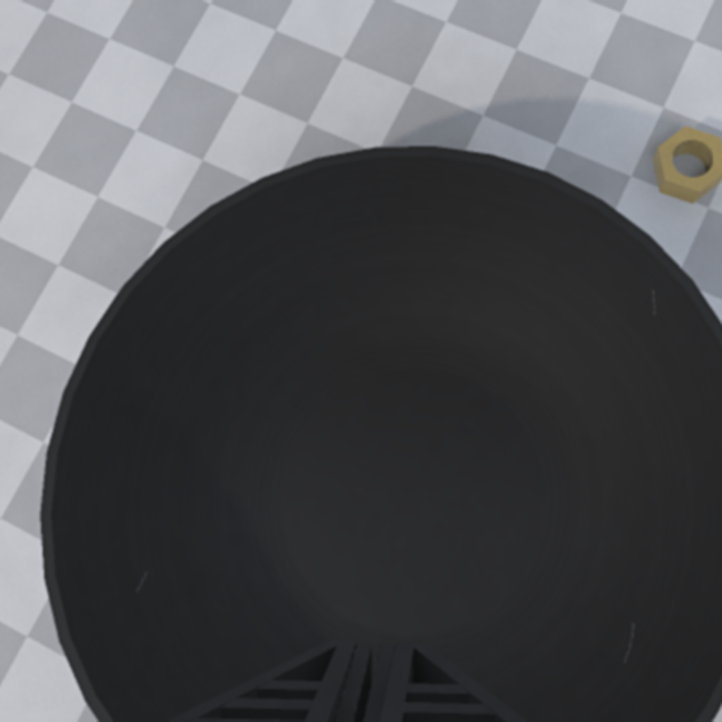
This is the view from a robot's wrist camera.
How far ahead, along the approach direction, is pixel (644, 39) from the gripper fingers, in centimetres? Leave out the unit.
19.1

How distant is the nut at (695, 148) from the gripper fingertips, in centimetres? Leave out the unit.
21.7

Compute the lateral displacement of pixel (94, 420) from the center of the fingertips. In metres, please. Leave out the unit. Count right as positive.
-0.088

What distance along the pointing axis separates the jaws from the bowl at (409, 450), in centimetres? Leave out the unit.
15.2

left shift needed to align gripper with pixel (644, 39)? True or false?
false

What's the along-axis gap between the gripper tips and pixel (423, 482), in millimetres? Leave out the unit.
149

